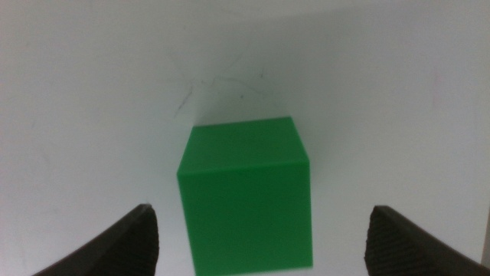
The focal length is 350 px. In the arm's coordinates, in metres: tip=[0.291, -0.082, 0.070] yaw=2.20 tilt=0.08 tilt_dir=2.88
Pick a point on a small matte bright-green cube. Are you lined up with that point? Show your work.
Small matte bright-green cube: pixel (245, 195)
Going straight down, the gripper lands at: (258, 218)
Gap right in the picture ≈ -0.005 m
Gap up in the picture ≈ 0.010 m
Picture right, in the arm's axes = (cos(yaw), sin(yaw)) = (cos(2.20), sin(2.20)) = (-0.589, 0.808)
Picture up, in the arm's axes = (-sin(yaw), cos(yaw)) = (-0.808, -0.589)
Move = gap right × picture right + gap up × picture up = -0.005 × (-0.589, 0.808) + 0.010 × (-0.808, -0.589) = (-0.005, -0.010) m
Goal = tip + move = (0.291, -0.082) + (-0.005, -0.010) = (0.286, -0.092) m
Length of the move = √((-0.005)² + (-0.010)²) = 0.011 m
Lined up (within 0.02 m)? 0.011 < 0.02, so yes
